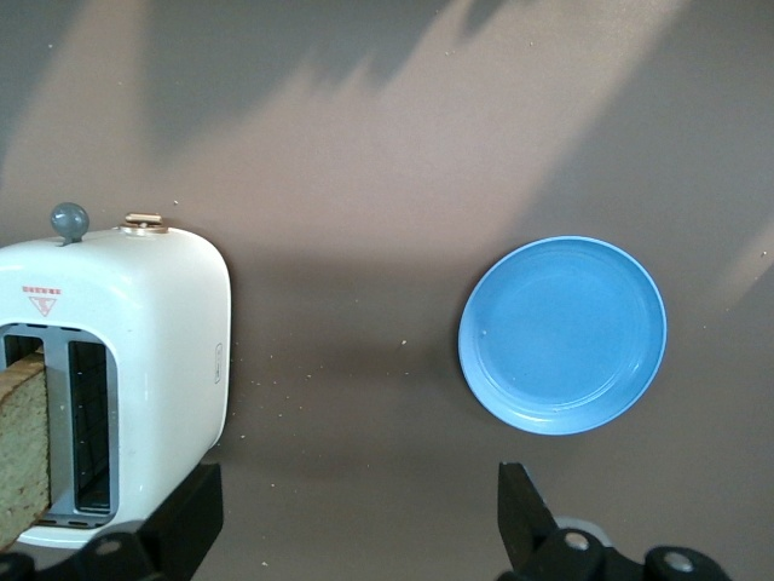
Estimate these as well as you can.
To reach the toaster @ 125,305, how far do I go left or right, up or down, forward or back (inches)? Answer: 6.4 in left, 1.7 in up, 5.5 in forward
How far left or right should I steer the arm to line up with the bread slice @ 26,493 (inches)? Answer: 9.0 in left
I'm trying to aim at the blue plate @ 562,327 — tell me the sideways and up/down shift. Answer in inches. Answer: 7.1 in right, 0.2 in up
How far ahead, along the approach direction, is the blue plate @ 562,327 from the gripper fingers (inches)? Answer: 11.9 in
Give the along-axis distance from the fingertip plane to the bread slice @ 26,493. Answer in inches. Answer: 5.3 in
